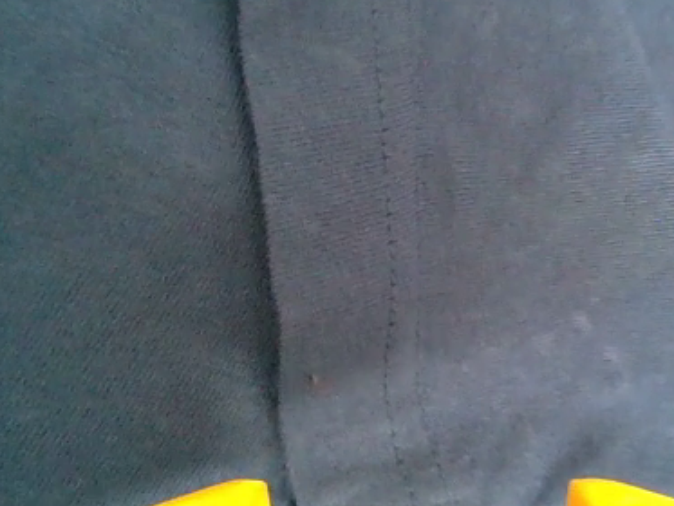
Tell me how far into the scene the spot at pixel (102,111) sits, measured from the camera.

About 0.099 m.

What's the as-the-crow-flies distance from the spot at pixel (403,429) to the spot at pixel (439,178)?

About 0.044 m.

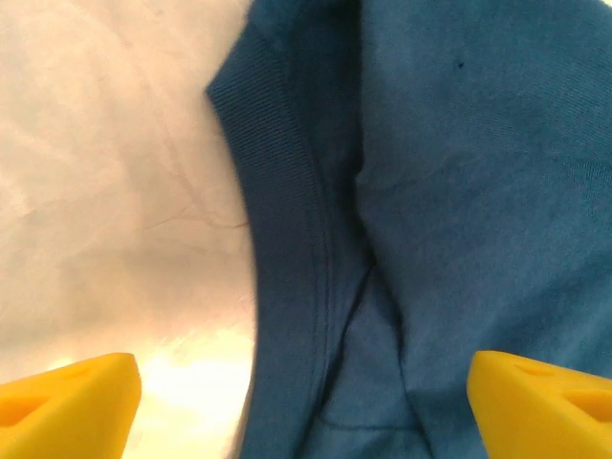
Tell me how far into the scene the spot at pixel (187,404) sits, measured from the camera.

About 0.118 m.

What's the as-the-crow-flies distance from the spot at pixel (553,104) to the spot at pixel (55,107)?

About 0.143 m.

